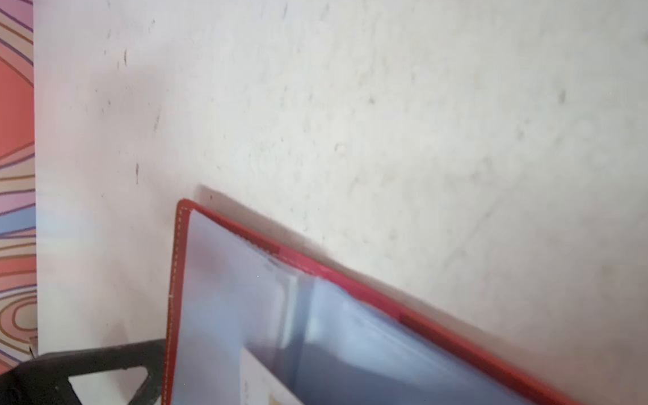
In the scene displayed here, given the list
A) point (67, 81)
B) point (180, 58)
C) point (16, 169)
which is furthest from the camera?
point (16, 169)

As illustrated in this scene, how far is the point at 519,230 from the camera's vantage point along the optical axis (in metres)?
0.07

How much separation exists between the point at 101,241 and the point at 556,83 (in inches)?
10.43

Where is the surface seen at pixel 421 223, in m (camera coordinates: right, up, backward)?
(0.021, -0.005, -0.086)

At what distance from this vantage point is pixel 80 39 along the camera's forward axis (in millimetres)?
281

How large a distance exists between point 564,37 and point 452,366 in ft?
0.19

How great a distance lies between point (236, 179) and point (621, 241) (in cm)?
10.6

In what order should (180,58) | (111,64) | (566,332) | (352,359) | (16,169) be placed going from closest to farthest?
(566,332) → (352,359) → (180,58) → (111,64) → (16,169)

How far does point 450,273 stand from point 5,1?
0.59 m

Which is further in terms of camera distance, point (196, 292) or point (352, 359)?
point (196, 292)

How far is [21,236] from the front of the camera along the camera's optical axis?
18.19 inches

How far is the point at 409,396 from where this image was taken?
0.08m

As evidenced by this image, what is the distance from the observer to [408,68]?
0.295ft

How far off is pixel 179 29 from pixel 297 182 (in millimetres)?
101

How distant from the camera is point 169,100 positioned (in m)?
0.17

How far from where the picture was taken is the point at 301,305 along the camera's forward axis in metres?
0.10

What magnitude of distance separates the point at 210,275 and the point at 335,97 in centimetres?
7.0

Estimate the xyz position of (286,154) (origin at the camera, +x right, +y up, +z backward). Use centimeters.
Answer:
(-1.2, 1.3, -11.7)

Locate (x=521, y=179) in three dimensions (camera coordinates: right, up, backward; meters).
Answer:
(0.035, 0.003, -0.073)

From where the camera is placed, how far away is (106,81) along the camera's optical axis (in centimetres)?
23.8

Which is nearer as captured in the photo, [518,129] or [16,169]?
[518,129]

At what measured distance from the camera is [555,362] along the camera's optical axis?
0.07 m

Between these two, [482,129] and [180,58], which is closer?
[482,129]
